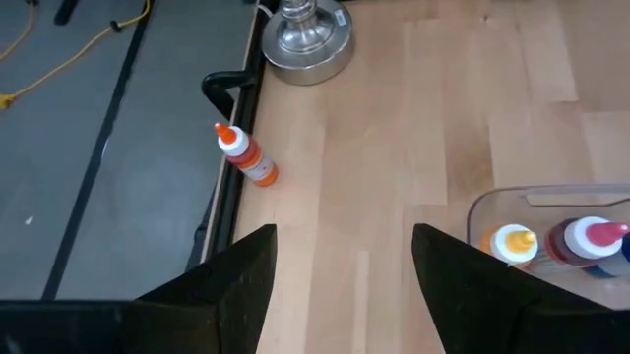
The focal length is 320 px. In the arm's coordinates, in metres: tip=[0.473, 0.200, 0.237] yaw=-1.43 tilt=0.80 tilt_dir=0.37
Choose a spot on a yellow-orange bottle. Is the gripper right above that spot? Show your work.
Yellow-orange bottle: at (239, 147)
Where the gripper would land: (384, 293)
Error right in the image ≈ -0.125 m
Error up in the image ≈ 0.133 m
Image right, in the arm's axes = (cos(yaw), sin(yaw)) = (cos(-1.43), sin(-1.43)) = (0.140, -0.990)
Image up, in the arm's axes = (-sin(yaw), cos(yaw)) = (0.990, 0.140)
Move = error right * image right + error up * image up = -0.125 * (0.140, -0.990) + 0.133 * (0.990, 0.140) = (0.114, 0.142) m
New position = tip + move = (0.473, 0.200) + (0.114, 0.142) = (0.587, 0.342) m
Distance to move = sqrt(0.114^2 + 0.142^2) = 0.182 m
Lined up (within 0.02 m)? 0.182 >= 0.02, so no
